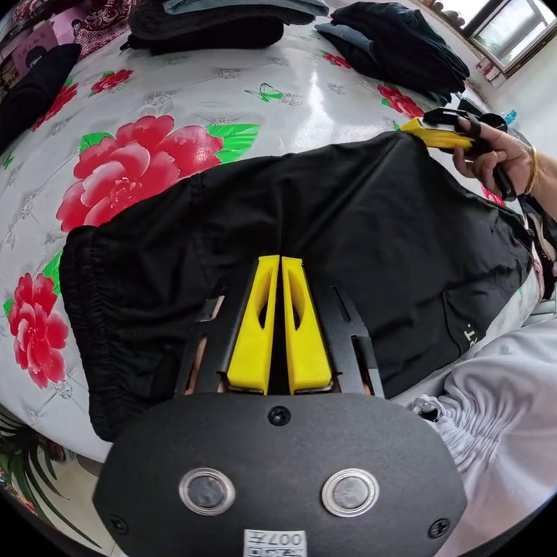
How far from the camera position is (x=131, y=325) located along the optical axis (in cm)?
13.0

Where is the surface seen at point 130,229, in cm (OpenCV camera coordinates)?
(-11.2, -3.4, 12.6)

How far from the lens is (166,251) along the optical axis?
142mm

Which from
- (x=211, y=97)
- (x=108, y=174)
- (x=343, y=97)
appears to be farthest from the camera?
(x=343, y=97)

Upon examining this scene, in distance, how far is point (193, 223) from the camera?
0.15m

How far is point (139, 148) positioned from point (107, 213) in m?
0.09

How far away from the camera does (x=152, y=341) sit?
0.440ft

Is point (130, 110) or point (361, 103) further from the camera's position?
point (361, 103)

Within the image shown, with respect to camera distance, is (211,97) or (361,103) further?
(361,103)

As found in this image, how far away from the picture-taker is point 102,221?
166 millimetres

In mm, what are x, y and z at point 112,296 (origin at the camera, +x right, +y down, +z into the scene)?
(-128, 17, 126)

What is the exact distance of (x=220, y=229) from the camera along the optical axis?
15.5 cm

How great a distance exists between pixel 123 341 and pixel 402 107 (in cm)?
63.8

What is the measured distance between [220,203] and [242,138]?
12.3 centimetres

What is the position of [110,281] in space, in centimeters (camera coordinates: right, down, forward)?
(-12.9, 0.5, 12.5)

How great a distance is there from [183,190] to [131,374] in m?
0.15

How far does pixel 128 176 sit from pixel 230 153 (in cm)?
12.5

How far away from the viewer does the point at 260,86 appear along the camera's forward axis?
0.23 meters

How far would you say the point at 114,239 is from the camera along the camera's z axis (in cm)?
12.1

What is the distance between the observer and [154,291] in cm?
13.5

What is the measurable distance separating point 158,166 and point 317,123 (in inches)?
9.08

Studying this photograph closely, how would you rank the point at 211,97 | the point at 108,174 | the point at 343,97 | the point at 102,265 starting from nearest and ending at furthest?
the point at 102,265 → the point at 108,174 → the point at 211,97 → the point at 343,97

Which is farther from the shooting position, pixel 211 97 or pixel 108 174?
pixel 211 97
